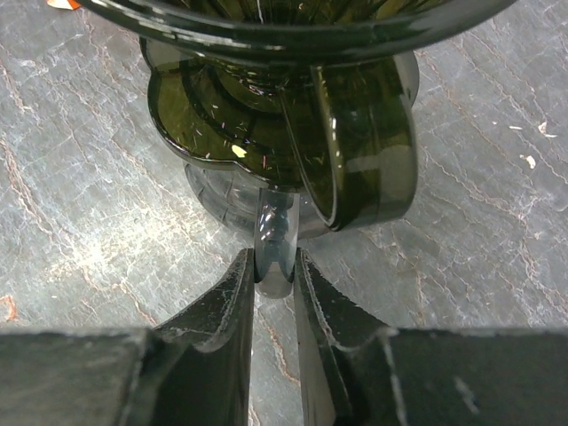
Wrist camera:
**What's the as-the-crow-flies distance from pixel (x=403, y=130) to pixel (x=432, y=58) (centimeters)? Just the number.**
20.0

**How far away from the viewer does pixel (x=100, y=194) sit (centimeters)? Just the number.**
22.2

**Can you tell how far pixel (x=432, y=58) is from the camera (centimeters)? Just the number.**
25.0

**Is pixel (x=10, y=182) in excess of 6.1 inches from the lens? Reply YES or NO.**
YES

